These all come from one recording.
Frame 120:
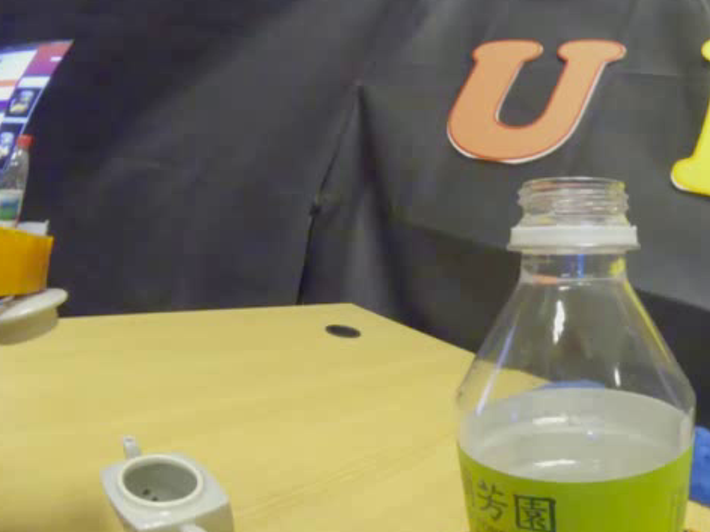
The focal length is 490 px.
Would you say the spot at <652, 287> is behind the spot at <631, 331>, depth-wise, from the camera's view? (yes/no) Yes.
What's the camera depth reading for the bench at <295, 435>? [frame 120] 419 mm.
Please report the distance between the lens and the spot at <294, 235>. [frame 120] 1097 mm.
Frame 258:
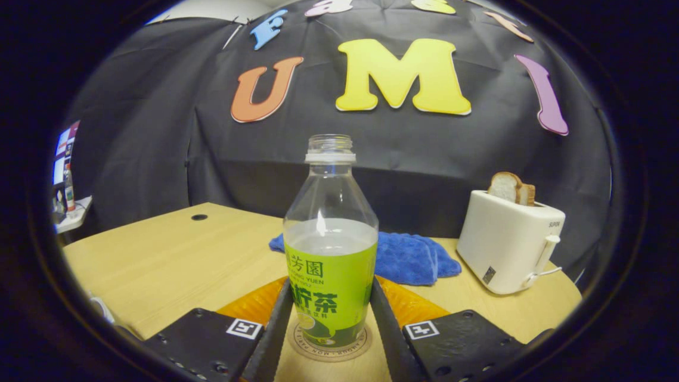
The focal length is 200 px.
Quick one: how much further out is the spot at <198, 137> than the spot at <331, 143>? 581 mm.
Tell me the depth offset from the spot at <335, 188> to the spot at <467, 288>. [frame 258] 116 mm.
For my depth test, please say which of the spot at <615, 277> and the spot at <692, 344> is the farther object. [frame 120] The spot at <692, 344>.
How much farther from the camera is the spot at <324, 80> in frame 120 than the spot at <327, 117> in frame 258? 578 mm.
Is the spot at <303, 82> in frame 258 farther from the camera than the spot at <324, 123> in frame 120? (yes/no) No.
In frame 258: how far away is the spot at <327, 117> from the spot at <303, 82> 186 mm.
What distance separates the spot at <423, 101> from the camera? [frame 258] 387 mm.
